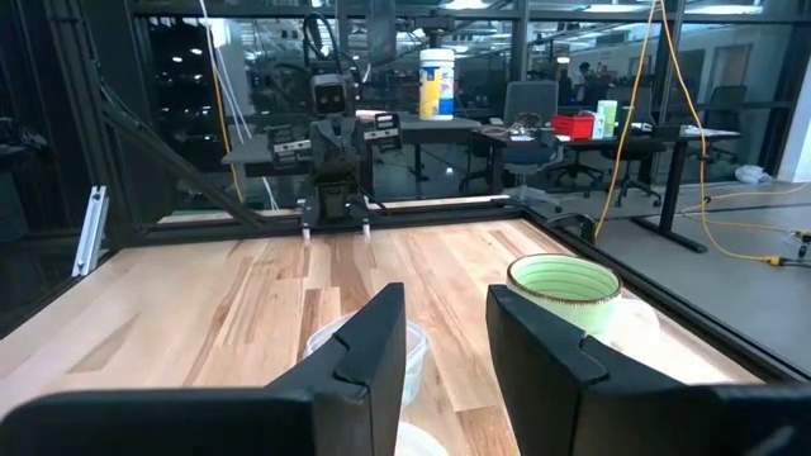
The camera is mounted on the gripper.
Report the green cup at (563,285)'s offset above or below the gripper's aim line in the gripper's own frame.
Down: 12.1 cm

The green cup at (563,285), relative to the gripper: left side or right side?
Right

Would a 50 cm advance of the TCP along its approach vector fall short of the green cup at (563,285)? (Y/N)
N

